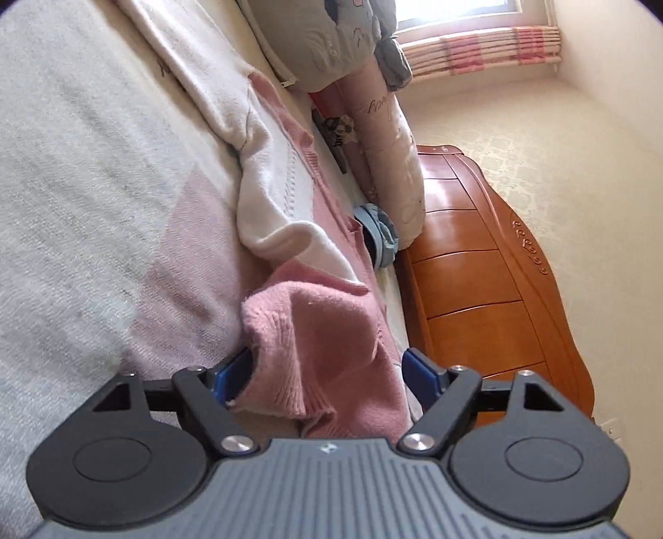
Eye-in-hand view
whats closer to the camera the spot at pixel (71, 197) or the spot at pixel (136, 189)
the spot at pixel (71, 197)
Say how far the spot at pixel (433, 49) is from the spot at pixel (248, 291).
2.522 metres
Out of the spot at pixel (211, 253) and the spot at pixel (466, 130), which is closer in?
the spot at pixel (211, 253)
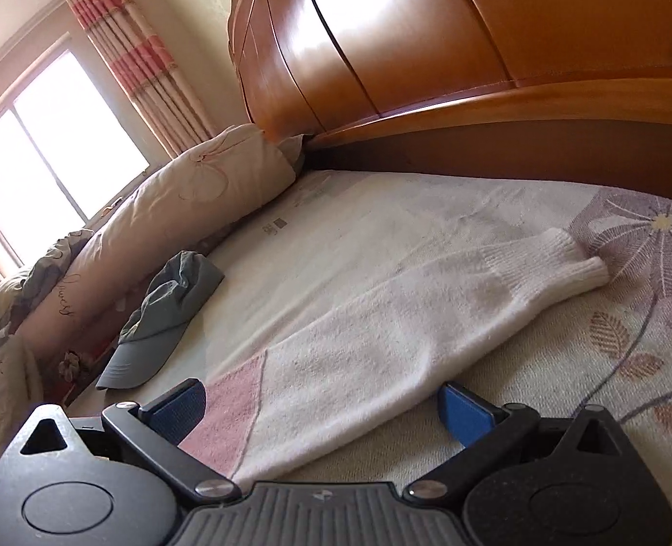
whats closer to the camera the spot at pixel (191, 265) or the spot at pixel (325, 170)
the spot at pixel (191, 265)
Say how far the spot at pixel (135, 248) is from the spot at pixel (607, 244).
0.752 metres
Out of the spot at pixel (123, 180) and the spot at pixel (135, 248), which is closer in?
the spot at pixel (135, 248)
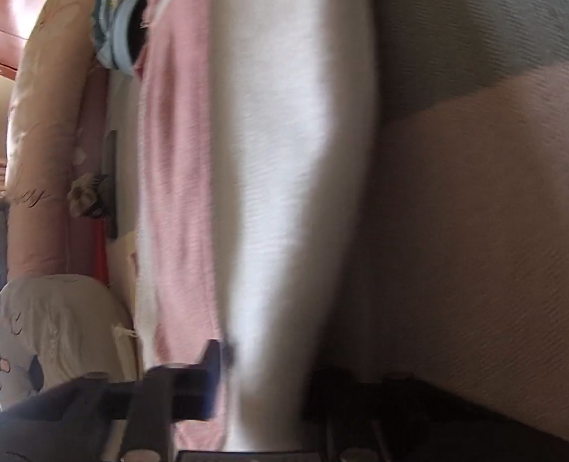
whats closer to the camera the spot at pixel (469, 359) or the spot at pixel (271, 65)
the spot at pixel (469, 359)
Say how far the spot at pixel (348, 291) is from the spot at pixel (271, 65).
0.084 metres
